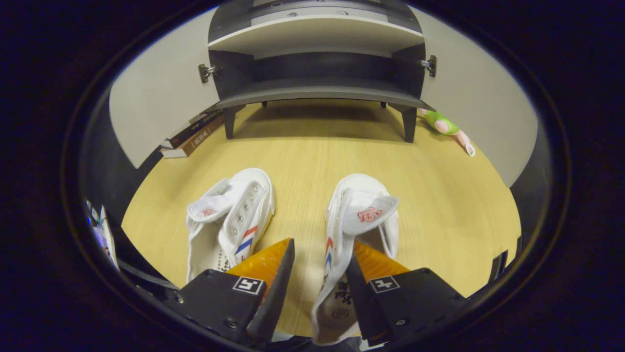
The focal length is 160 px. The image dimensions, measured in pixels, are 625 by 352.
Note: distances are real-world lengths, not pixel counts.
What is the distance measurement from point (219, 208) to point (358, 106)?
0.54 m

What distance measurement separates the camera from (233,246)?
0.380 ft

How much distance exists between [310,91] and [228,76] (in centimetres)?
25.1

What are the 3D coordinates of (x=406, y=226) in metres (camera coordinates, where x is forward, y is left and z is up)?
(0.181, -0.129, -0.073)

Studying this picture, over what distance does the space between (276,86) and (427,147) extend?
1.362ft

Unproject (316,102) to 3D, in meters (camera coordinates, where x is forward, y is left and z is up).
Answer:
(0.528, -0.011, 0.333)

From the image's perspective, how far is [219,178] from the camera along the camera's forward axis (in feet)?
0.88

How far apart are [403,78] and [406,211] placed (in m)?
0.39

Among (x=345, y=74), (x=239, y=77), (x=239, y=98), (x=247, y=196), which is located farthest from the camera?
(x=345, y=74)

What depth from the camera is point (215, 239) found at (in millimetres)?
135

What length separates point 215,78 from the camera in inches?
9.17

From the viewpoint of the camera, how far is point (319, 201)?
8.81 inches

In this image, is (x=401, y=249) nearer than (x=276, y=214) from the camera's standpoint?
Yes

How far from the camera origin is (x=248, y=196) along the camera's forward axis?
16.2 cm

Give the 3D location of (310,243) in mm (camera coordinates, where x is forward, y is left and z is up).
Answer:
(180, 4, -89)

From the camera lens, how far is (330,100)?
54.1cm

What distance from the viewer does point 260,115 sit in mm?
476

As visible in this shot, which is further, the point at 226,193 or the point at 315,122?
the point at 315,122

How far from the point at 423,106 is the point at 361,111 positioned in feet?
0.83

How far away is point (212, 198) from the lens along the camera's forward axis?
0.15 meters

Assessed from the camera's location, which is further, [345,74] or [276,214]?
[345,74]

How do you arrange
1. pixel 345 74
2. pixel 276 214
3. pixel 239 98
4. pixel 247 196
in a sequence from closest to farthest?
pixel 247 196 < pixel 276 214 < pixel 239 98 < pixel 345 74

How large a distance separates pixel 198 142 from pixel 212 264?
0.41 metres
